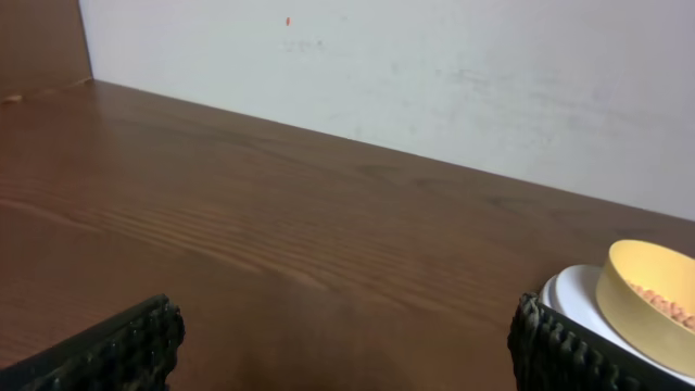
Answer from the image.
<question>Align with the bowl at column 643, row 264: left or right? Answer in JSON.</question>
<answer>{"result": "right"}</answer>
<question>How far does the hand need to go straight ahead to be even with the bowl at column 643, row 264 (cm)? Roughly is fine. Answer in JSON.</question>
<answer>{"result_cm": 20}</answer>
